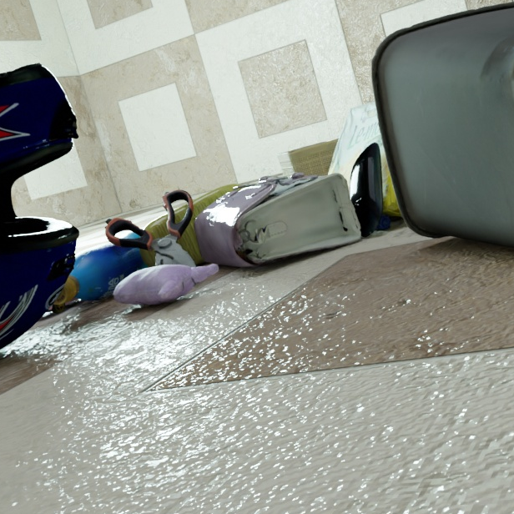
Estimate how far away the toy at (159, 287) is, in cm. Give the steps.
Endpoints: (113, 292), (217, 272)
Physical span ≈ 11.0 cm
Span in the image = √((217 - 113)² + (292 - 272)²) = 106 px
Focal length ≈ 770 px
Depth = focal length · physical span / span in the image = 770 · 11.0 / 106 = 79.9 cm
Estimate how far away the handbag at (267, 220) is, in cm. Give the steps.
Endpoints: (196, 236), (351, 201)
Physical span ≈ 18.8 cm
Span in the image = √((351 - 196)² + (236 - 201)²) = 159 px
Depth = focal length · physical span / span in the image = 770 · 18.8 / 159 = 91.0 cm
